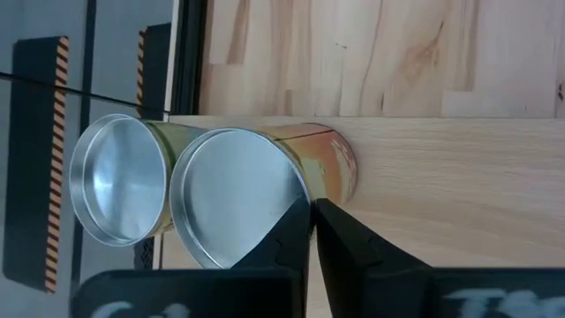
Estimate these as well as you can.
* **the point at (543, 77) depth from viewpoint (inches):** 7.7
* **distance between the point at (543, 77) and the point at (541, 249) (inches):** 4.7
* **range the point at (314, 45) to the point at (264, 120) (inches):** 3.5
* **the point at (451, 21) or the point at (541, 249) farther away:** point at (451, 21)
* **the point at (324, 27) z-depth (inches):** 9.8
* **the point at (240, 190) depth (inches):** 4.7
